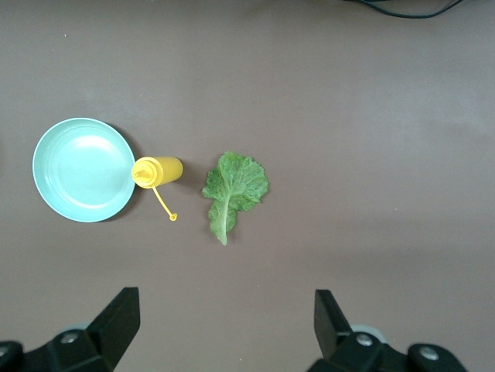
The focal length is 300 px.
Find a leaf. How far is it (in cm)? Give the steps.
Location: (236, 182)
Endpoints: (209, 218), (255, 161)
Apparent size = sqrt((255 - 209)^2 + (218 - 161)^2) = 73 px
Actual size ≈ 14.2 cm
Distance = focal length * actual size / apparent size = 300 * 14.2 / 73 = 58.4 cm
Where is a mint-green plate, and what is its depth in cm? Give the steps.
Location: (83, 159)
Endpoints: (83, 118), (83, 222)
Apparent size = 222 - 118 = 104 px
Actual size ≈ 19.8 cm
Distance = focal length * actual size / apparent size = 300 * 19.8 / 104 = 57.1 cm
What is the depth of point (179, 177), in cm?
57.2
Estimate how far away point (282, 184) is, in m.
0.587
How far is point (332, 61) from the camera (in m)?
0.557
